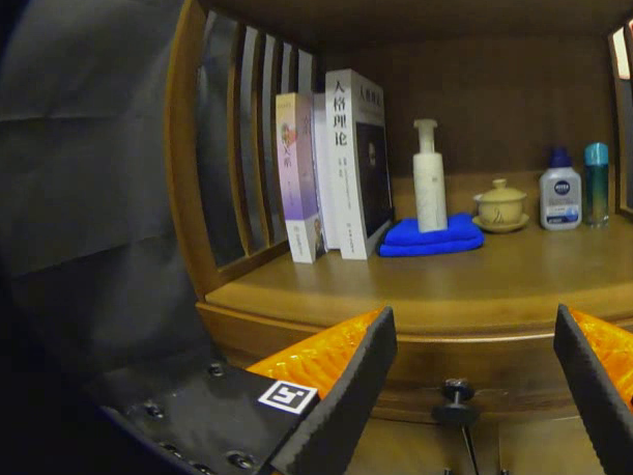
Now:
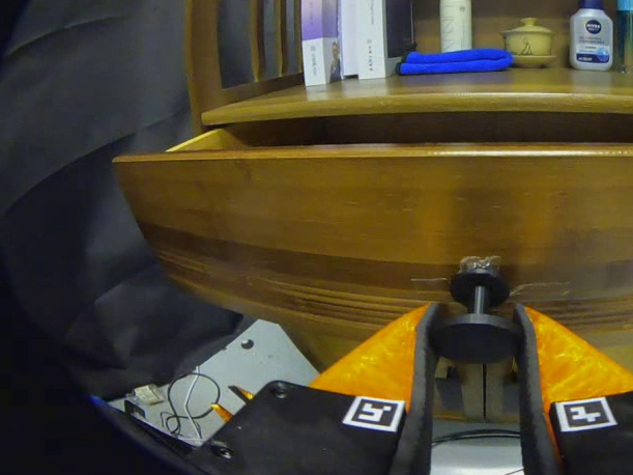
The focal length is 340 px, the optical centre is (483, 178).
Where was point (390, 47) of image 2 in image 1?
[368, 224]
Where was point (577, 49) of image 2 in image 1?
[547, 211]
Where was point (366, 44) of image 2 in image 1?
[345, 227]
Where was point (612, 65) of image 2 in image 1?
[581, 222]
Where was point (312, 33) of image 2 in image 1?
[293, 214]
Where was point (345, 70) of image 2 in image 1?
[329, 244]
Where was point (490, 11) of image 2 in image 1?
[462, 164]
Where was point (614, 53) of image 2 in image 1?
[583, 211]
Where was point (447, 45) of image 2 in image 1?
[423, 219]
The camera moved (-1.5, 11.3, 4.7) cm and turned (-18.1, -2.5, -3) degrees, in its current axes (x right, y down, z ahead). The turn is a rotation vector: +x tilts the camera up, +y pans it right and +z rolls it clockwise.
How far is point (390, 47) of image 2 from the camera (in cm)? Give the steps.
Same point in image 1: (368, 224)
Lens distortion: too large to triangulate
Depth: about 38.1 cm
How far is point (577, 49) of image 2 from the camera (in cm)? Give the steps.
Same point in image 1: (547, 211)
Lens distortion: too large to triangulate
Depth: about 43.7 cm
